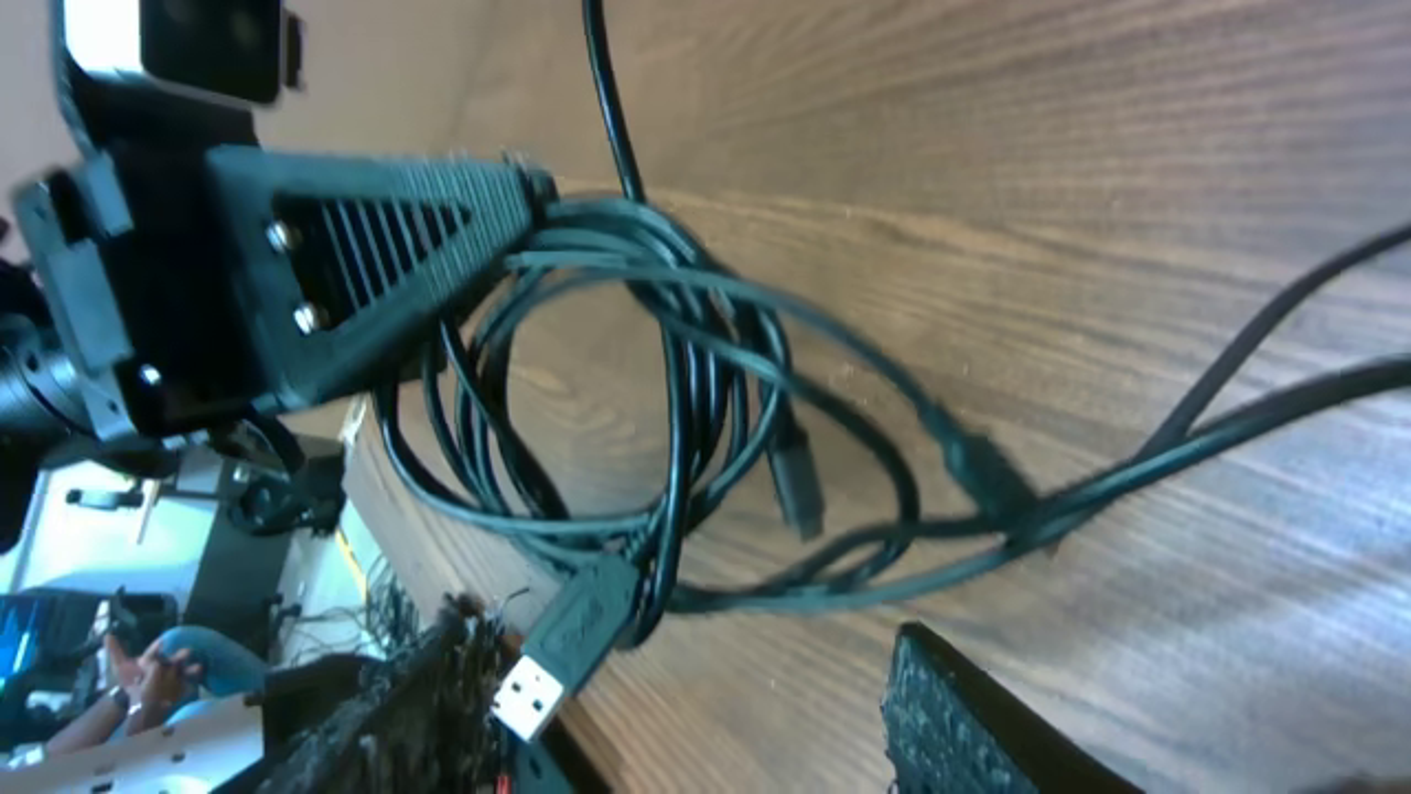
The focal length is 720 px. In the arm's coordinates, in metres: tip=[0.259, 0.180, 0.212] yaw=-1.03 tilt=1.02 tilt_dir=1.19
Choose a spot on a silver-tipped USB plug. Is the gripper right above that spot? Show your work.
Silver-tipped USB plug: pixel (536, 689)
Where the gripper would land: (1154, 639)
Gap right in the picture ≈ -0.073 m
Gap up in the picture ≈ -0.010 m
Picture right, in the arm's axes = (cos(yaw), sin(yaw)) = (cos(-1.03), sin(-1.03)) = (0.515, -0.857)
Picture up, in the arm's axes = (-sin(yaw), cos(yaw)) = (0.857, 0.515)
Move = gap right · picture right + gap up · picture up = -0.073 · (0.515, -0.857) + (-0.010) · (0.857, 0.515) = (-0.046, 0.057) m
New position = tip + move = (0.259, 0.180) + (-0.046, 0.057) = (0.213, 0.237) m
Distance to move = √((-0.046)² + 0.057²) = 0.073 m
Lined up (within 0.02 m)? 0.073 ≥ 0.02, so no
